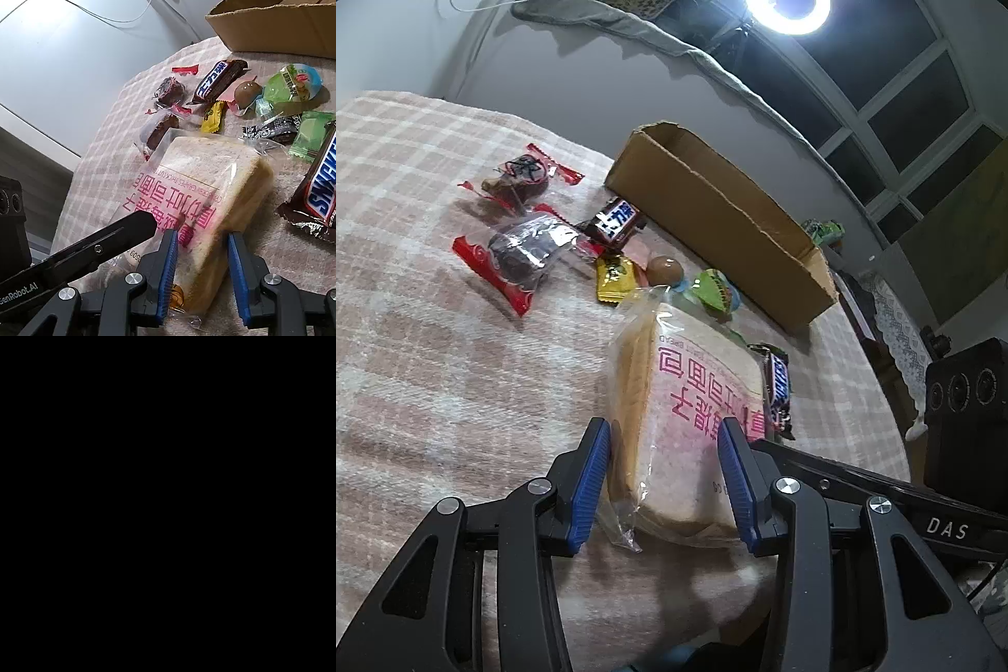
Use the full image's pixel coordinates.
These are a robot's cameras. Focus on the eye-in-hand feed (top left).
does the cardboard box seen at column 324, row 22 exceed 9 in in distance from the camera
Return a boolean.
false
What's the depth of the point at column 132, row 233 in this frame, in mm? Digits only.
127
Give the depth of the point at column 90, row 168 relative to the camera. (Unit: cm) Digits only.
39.5
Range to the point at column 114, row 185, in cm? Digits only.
29.4
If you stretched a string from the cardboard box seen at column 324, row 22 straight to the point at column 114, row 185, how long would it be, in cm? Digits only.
29.8
